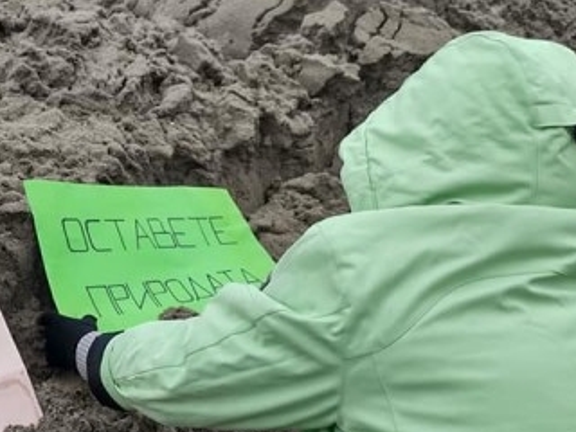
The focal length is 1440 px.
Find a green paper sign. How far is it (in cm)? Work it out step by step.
Location: (141, 249)
Opposite edges: (38, 242), (270, 258)
Span in pixels = √((270 − 38)² + (258 − 242)²) = 233 px
Real span ≈ 35.5 cm
Depth = focal length × real span / span in pixels = 1440 × 35.5 / 233 = 219.4 cm
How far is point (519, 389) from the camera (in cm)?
143.6
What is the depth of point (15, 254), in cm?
206.7
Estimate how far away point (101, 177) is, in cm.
224.5
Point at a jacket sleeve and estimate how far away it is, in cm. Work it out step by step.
Location: (240, 353)
Opposite edges: (103, 400), (344, 317)
Span in pixels = √((344 − 103)² + (400 − 317)²) = 255 px
Real span ≈ 27.8 cm
Depth = focal length × real span / span in pixels = 1440 × 27.8 / 255 = 157.0 cm
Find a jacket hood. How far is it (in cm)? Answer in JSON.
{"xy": [481, 132], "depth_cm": 149.9}
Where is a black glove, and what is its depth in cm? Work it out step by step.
Location: (78, 350)
Opposite edges: (51, 314), (119, 407)
Span in pixels = √((119 − 51)² + (407 − 314)²) = 115 px
Real span ≈ 15.6 cm
Depth = focal length × real span / span in pixels = 1440 × 15.6 / 115 = 195.3 cm
